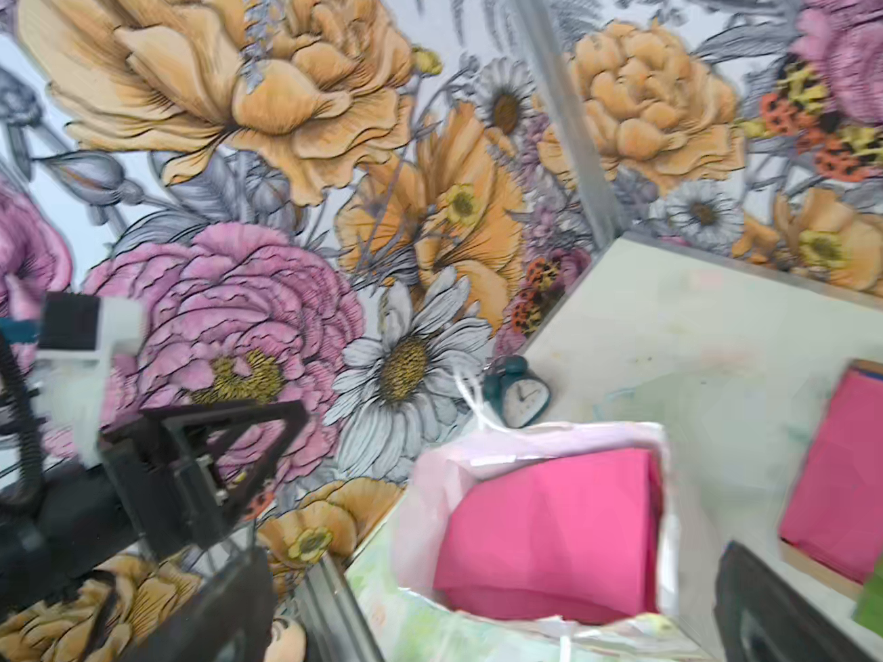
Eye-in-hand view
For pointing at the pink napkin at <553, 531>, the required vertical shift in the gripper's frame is down.
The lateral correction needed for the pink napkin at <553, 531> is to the right.
